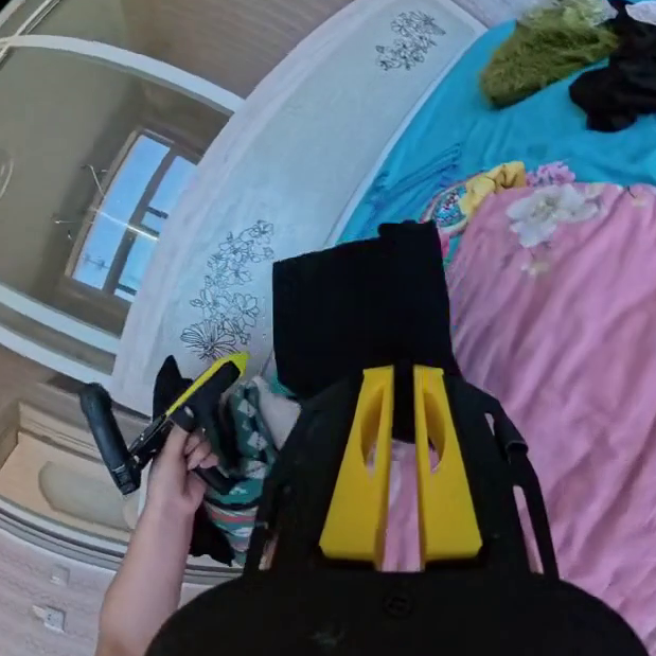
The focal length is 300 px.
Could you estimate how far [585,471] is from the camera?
0.127m

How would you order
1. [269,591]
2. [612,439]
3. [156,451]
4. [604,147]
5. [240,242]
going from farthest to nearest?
[240,242] > [156,451] > [604,147] > [612,439] > [269,591]

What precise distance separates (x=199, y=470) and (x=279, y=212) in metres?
0.584

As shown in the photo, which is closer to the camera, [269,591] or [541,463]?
[269,591]

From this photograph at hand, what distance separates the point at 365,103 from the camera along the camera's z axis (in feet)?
2.243

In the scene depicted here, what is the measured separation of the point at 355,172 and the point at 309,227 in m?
0.188

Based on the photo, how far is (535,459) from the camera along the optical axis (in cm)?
16.6

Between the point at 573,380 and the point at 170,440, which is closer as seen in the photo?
the point at 573,380

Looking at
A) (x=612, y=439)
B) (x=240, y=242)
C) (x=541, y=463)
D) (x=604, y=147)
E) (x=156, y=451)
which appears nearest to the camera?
(x=612, y=439)

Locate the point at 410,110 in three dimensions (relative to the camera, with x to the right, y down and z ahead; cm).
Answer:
(19.3, -62.5, 70.8)

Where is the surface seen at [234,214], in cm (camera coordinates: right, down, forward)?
(-23.1, -27.1, 69.2)

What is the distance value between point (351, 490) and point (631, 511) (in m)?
0.182

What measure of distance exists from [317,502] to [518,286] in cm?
26.8

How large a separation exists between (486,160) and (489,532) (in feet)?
1.651

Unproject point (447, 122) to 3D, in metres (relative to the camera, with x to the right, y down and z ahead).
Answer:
(0.235, -0.471, 0.548)

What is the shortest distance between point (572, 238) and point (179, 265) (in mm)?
758

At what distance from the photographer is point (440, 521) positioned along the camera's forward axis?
5.4 cm

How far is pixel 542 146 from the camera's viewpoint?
28.6 cm

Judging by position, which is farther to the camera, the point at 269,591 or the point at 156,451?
the point at 156,451

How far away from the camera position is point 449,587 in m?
0.036

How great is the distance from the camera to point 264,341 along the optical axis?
2.495 ft

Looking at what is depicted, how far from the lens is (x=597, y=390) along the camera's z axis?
143 millimetres

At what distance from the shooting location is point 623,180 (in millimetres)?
171
